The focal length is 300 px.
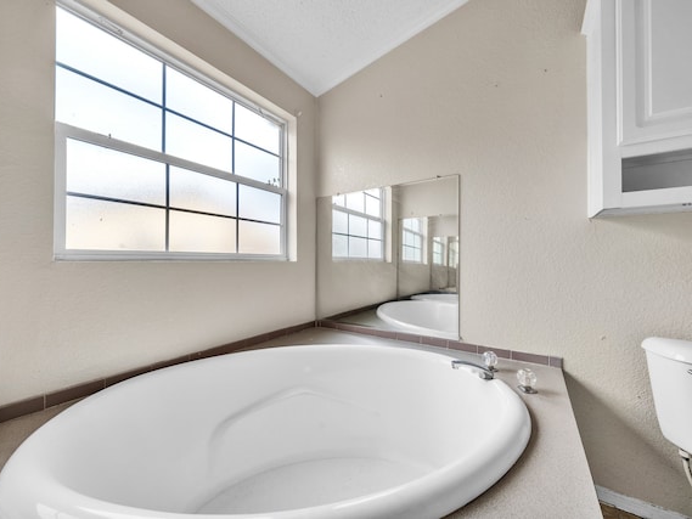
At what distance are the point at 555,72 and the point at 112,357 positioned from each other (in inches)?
84.9

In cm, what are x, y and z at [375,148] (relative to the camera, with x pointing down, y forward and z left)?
(-68, 183, -18)

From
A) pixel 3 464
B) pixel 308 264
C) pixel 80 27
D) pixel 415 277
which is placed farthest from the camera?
pixel 308 264

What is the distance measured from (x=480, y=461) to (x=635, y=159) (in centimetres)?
113

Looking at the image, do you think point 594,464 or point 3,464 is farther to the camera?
point 594,464

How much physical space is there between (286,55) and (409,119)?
797 millimetres

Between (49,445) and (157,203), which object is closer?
(49,445)

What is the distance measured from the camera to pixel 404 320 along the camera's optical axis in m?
1.76

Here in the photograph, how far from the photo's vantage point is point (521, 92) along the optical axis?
4.50 feet

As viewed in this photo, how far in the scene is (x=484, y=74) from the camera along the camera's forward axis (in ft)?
4.80

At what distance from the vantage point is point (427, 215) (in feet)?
5.39

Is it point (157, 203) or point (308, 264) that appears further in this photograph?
point (308, 264)

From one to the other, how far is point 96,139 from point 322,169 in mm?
1232

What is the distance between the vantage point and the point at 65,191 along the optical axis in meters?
1.06

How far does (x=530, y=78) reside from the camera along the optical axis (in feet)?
4.43

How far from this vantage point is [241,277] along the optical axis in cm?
157

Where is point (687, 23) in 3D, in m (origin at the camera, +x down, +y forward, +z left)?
(-0.70, 0.86, -1.02)

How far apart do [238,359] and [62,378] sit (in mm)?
564

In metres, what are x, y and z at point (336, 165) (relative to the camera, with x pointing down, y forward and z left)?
(-0.63, 2.00, 0.06)

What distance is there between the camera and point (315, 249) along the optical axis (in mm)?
2093

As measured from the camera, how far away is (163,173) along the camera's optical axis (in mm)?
1347

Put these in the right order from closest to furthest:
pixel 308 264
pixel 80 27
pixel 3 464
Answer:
1. pixel 3 464
2. pixel 80 27
3. pixel 308 264

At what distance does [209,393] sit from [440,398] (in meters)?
0.95
